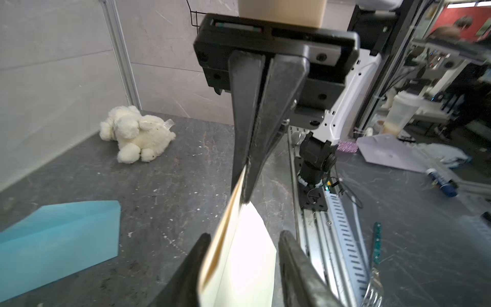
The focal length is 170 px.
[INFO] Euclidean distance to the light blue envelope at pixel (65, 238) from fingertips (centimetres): 44.9
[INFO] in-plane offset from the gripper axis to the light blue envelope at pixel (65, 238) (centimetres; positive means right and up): -35.4, -21.9
